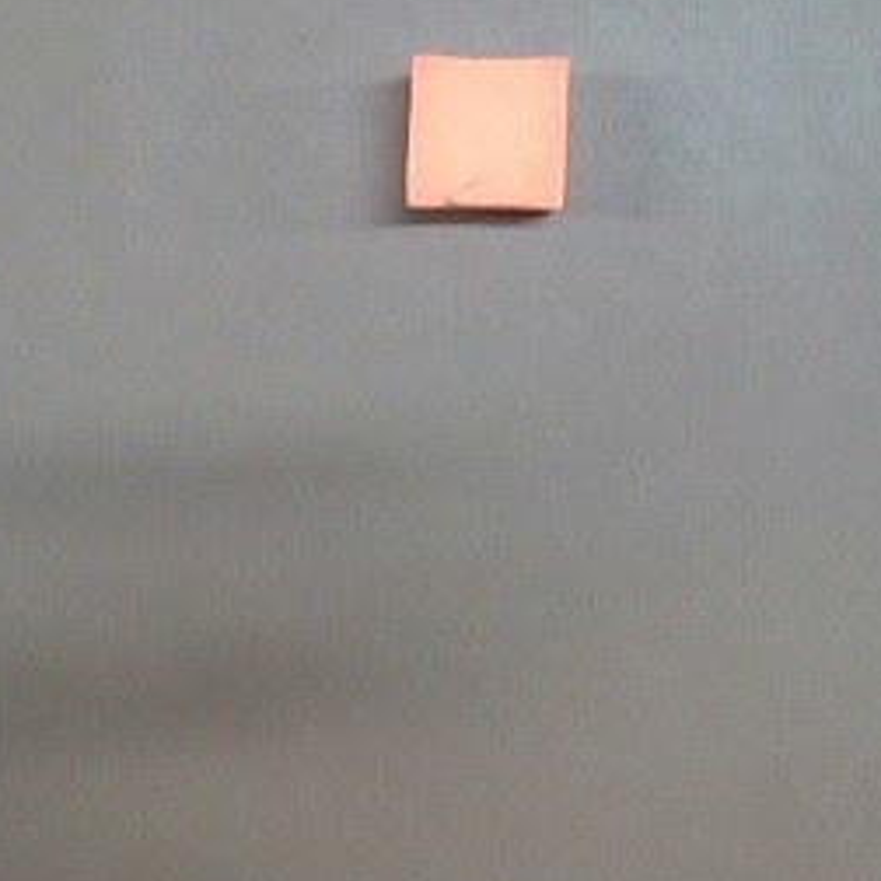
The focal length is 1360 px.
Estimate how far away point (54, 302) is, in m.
0.619
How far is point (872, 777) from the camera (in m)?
0.654
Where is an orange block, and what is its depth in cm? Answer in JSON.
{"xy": [484, 113], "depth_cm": 56.9}
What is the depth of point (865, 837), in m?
0.661
